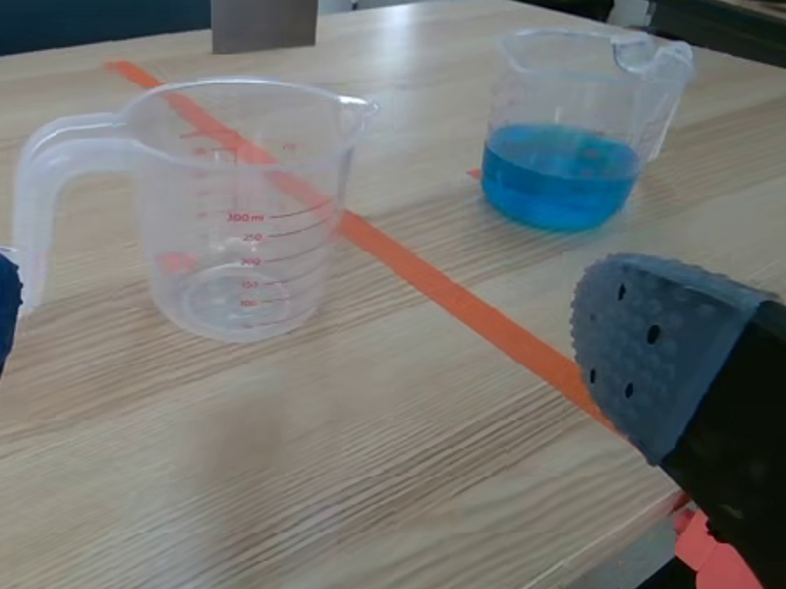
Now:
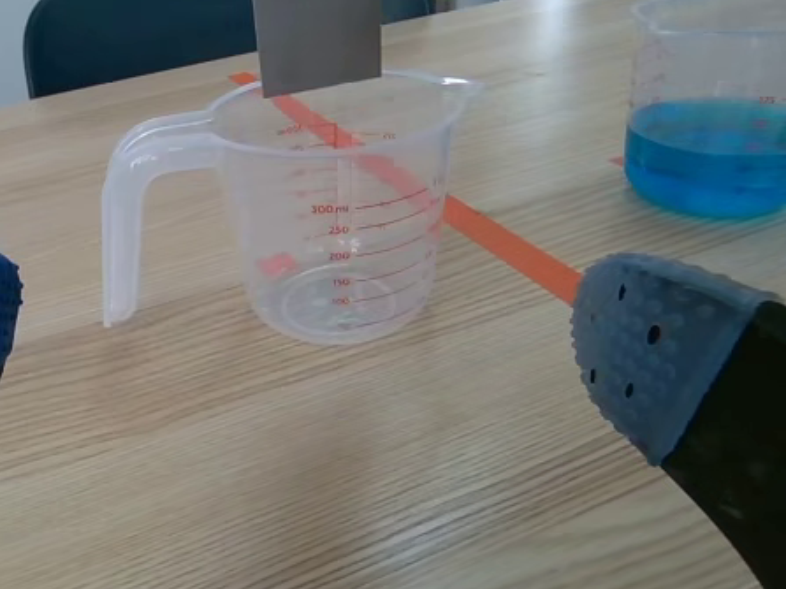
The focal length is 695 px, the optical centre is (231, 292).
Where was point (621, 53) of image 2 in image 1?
[470, 72]
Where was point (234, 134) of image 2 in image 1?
[145, 137]
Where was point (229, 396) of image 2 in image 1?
[138, 393]
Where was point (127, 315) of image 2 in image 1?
[29, 311]
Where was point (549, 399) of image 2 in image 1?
[428, 392]
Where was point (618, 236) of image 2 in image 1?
[478, 243]
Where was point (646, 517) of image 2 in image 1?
[511, 493]
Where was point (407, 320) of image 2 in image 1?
[301, 319]
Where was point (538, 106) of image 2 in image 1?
[403, 117]
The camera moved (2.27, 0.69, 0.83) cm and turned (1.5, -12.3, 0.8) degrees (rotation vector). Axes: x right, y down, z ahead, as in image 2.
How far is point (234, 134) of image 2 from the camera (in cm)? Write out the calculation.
Match in image 1: (145, 137)
Lens distortion: small
With the camera's turn undone = (145, 137) rotated by (-1.5, 12.3, -0.8) degrees = (293, 157)
Parallax in x = 293 - 234 = 59 px
Pixels from centre = 293 - 231 = 62 px
Depth = (focal length * move right - pixels from centre * move ahead) / parallax = (695 * 2.27 - 62 * 0.83) / 59 = (1577.65 - 51.46) / 59 = 1526.19 / 59 = 25.9 cm
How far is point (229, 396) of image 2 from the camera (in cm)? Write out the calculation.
Match in image 1: (138, 393)
Lens distortion: small
With the camera's turn undone = (138, 393) rotated by (-1.5, 12.3, -0.8) degrees = (289, 411)
Parallax in x = 289 - 229 = 60 px
Pixels from centre = 289 - 231 = 58 px
Depth = (focal length * move right - pixels from centre * move ahead) / parallax = (695 * 2.27 - 58 * 0.83) / 60 = (1577.65 - 48.14) / 60 = 1529.51 / 60 = 25.5 cm
